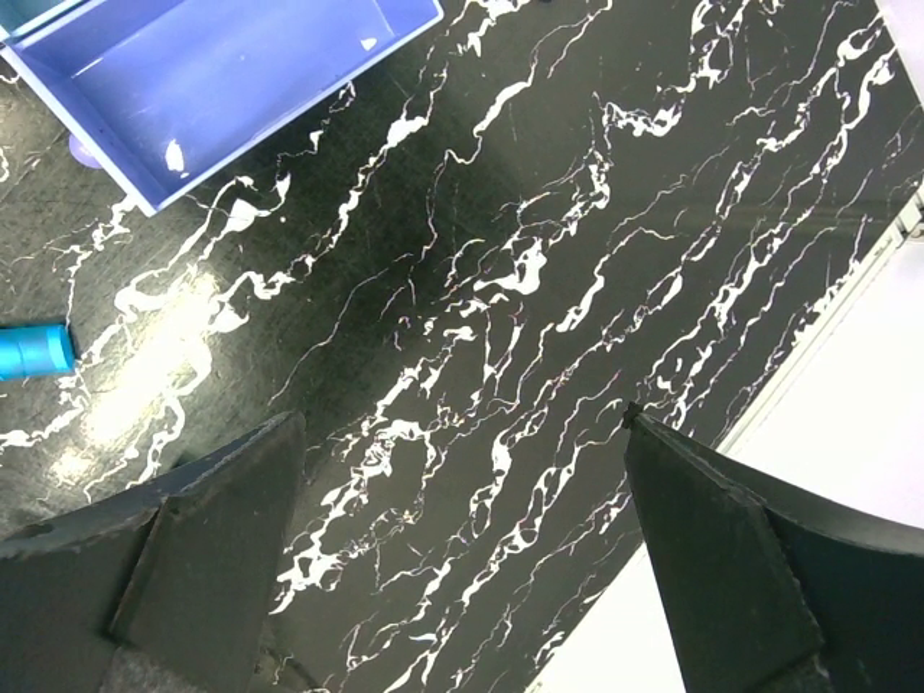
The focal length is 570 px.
### Compute the distance from the fingertips to the outer light-blue bin located at x=168, y=87. Use centimetres. A rough figure will do.
Roughly 27 centimetres.

